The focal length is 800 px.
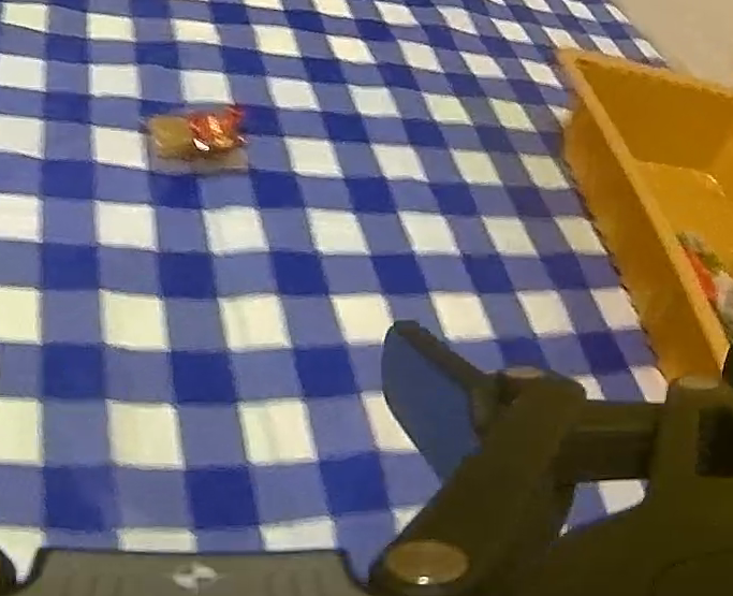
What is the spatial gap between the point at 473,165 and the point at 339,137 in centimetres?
8.8

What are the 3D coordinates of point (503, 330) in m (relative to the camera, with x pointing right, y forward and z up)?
(0.071, 0.407, -0.018)

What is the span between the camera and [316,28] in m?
0.523

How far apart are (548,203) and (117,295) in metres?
0.275

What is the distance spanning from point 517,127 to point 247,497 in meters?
0.333

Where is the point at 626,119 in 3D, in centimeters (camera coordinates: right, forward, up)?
(18.5, 53.1, 11.5)

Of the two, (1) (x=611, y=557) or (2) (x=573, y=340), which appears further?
(2) (x=573, y=340)

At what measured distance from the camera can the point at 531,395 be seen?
0.330 feet

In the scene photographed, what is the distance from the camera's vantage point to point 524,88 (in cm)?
56.8

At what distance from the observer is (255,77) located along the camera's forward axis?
465mm

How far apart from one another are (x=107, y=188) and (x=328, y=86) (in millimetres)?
173

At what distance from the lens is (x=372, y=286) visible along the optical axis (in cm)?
39.4

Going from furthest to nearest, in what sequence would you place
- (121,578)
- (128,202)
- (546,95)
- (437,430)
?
(546,95) → (128,202) → (437,430) → (121,578)

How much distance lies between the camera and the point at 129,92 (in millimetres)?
419

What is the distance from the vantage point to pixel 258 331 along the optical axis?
1.161ft

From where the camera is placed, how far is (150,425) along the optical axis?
0.305 meters

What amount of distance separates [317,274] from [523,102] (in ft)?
0.828

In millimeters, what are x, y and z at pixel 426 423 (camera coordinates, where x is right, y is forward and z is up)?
(10, 129, -20)

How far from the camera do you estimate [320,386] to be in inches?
13.65

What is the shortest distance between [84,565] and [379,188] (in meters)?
0.388

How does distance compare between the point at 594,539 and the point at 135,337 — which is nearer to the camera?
the point at 594,539

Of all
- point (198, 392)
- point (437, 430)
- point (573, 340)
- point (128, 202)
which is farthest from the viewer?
point (573, 340)

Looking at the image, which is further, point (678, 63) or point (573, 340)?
point (678, 63)
